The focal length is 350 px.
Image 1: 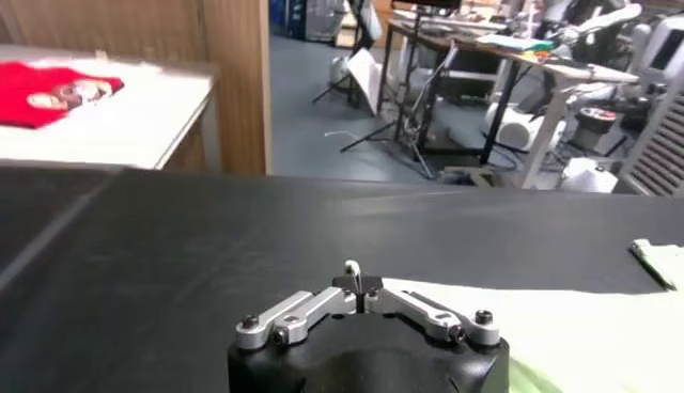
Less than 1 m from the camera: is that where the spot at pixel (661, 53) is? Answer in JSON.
{"value": false}
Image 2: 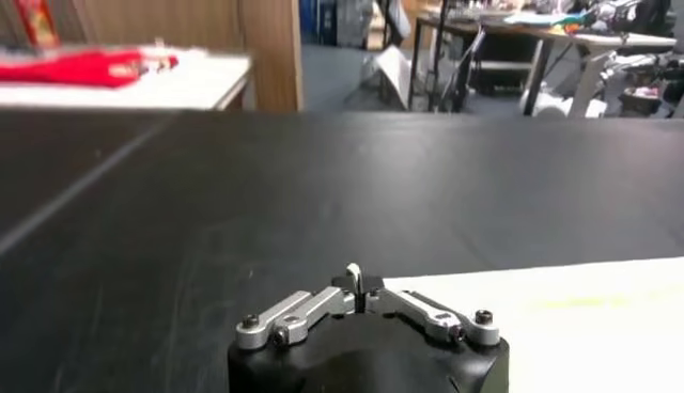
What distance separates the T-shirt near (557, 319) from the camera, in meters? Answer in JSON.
{"value_m": 0.24}
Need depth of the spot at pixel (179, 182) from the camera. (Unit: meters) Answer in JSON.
{"value_m": 0.34}
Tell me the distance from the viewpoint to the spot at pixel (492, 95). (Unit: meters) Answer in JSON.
{"value_m": 3.57}
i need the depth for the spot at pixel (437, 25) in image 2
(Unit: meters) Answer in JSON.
{"value_m": 2.20}
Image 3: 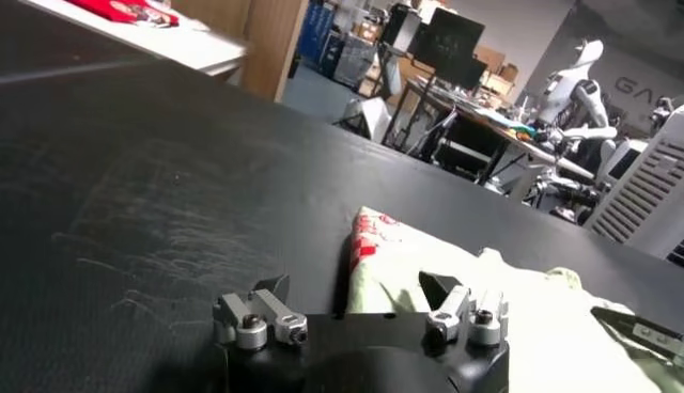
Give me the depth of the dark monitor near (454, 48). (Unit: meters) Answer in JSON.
{"value_m": 2.07}
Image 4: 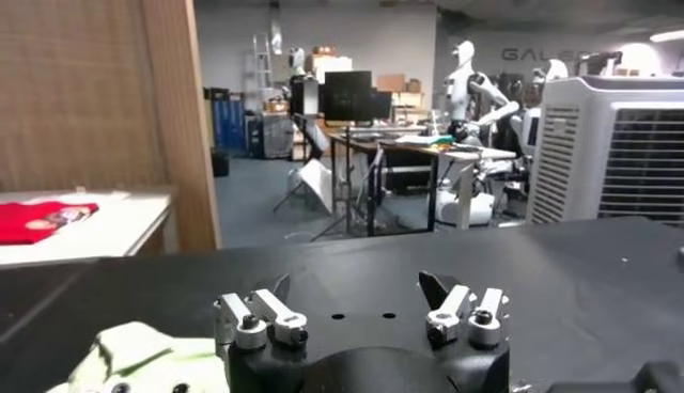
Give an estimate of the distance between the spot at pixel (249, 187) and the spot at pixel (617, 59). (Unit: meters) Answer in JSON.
{"value_m": 3.71}
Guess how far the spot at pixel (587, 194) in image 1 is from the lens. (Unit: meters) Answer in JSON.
{"value_m": 0.49}
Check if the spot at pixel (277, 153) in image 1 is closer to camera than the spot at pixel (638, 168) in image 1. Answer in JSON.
{"value": false}
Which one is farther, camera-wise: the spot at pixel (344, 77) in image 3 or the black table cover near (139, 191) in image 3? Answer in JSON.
{"value": "spot at pixel (344, 77) in image 3"}
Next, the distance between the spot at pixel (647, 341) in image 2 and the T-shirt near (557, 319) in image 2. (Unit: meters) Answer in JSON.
{"value_m": 0.05}
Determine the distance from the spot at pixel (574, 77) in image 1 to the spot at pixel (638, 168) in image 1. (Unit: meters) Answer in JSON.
{"value_m": 0.41}
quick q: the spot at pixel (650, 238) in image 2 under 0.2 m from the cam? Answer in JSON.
{"value": false}
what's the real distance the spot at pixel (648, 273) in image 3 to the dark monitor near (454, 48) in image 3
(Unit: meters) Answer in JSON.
{"value_m": 1.81}
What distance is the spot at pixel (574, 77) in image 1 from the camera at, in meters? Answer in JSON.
{"value_m": 1.30}
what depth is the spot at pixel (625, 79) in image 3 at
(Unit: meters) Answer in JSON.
{"value_m": 7.27}
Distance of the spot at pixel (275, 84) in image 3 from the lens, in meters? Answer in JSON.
{"value_m": 1.01}
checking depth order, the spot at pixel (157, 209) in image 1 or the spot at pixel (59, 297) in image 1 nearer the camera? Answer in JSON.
{"value": "spot at pixel (59, 297) in image 1"}
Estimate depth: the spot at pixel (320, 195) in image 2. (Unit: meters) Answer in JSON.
{"value_m": 0.32}
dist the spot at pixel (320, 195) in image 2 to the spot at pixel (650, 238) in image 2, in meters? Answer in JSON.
{"value_m": 0.28}
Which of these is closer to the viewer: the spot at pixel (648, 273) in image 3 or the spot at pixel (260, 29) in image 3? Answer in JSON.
{"value": "spot at pixel (648, 273) in image 3"}
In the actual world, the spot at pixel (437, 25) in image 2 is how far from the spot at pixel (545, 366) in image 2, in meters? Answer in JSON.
{"value_m": 2.39}
